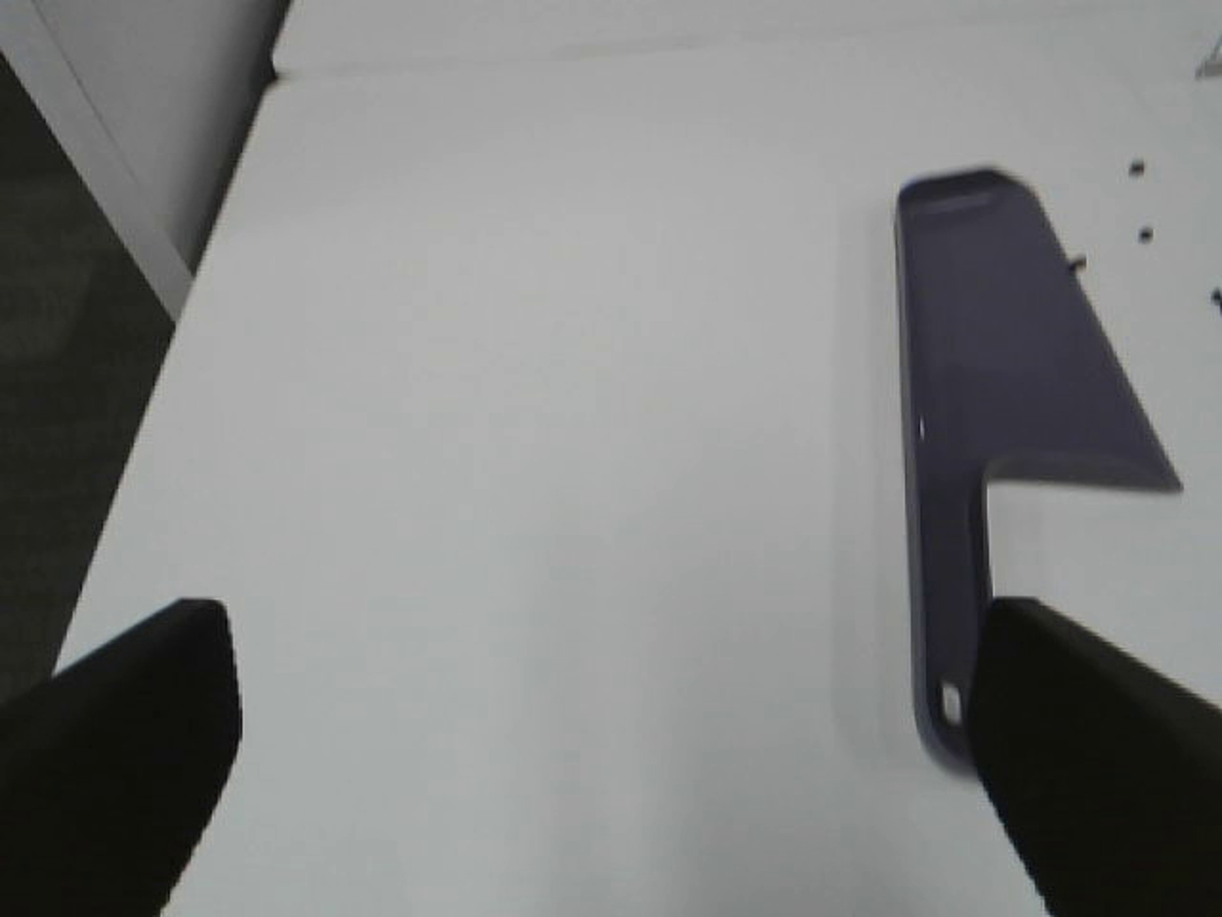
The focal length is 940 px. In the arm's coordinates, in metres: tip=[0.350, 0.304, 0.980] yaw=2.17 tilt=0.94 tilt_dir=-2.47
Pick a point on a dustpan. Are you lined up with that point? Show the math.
Dustpan: at (1005, 363)
Spot straight below the gripper: (658, 903)
Error right in the picture ≈ 0.175 m
Error up in the picture ≈ 0.233 m
Picture right, in the arm's axes = (cos(yaw), sin(yaw)) = (cos(2.17), sin(2.17)) = (-0.564, 0.826)
Picture up, in the arm's axes = (-sin(yaw), cos(yaw)) = (-0.826, -0.564)
Move = error right × picture right + error up × picture up = 0.175 × (-0.564, 0.826) + 0.233 × (-0.826, -0.564) = (-0.291, 0.013) m
Goal = tip + move = (0.350, 0.304) + (-0.291, 0.013) = (0.059, 0.317) m
Length of the move = √((-0.291)² + 0.013²) = 0.291 m
Lined up (within 0.02 m)? 0.291 ≥ 0.02, so no
